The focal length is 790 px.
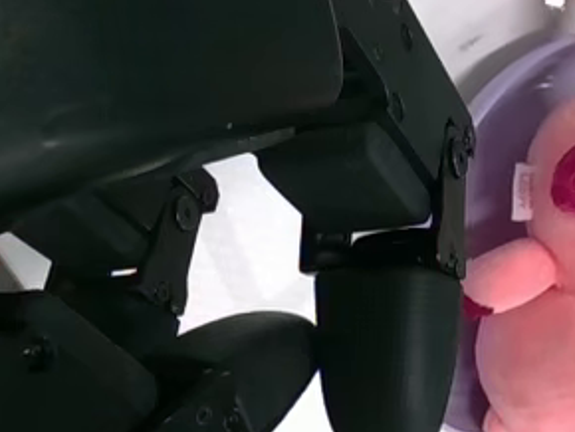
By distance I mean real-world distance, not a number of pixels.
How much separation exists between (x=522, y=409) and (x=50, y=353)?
296mm

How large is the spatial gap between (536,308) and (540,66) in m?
0.101

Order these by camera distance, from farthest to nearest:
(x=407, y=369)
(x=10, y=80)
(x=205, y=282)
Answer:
(x=205, y=282)
(x=407, y=369)
(x=10, y=80)

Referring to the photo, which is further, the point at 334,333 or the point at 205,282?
the point at 205,282

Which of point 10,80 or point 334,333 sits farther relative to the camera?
point 334,333

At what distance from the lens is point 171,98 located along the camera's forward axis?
7.4 cm

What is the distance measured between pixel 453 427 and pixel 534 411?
55 mm

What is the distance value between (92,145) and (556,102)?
0.307 metres

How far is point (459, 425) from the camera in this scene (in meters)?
0.383

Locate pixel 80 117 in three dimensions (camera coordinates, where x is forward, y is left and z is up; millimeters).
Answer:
(68, 17, 8)

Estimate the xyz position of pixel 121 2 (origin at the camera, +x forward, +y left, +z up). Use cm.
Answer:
(7.1, 1.4, 1.8)

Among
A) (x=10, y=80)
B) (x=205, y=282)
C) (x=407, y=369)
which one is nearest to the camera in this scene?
(x=10, y=80)

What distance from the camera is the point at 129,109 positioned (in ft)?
0.233

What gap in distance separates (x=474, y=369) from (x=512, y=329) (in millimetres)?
49

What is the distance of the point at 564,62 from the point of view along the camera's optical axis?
1.095 ft

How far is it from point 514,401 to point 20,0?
319 millimetres

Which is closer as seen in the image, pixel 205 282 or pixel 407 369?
pixel 407 369

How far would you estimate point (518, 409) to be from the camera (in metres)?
0.344

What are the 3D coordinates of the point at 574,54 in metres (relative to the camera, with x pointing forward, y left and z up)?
(0.335, -0.122, 0.069)

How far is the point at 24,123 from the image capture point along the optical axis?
0.213 ft

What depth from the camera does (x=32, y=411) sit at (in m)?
0.083

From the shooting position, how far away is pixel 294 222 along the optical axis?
30.5cm

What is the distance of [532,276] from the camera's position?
0.323 metres
